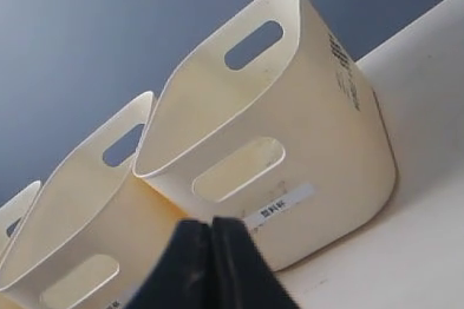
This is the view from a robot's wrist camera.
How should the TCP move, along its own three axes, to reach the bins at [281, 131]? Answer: 5.1 cm right; 8.8 cm down; 27.6 cm forward
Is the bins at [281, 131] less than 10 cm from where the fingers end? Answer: no
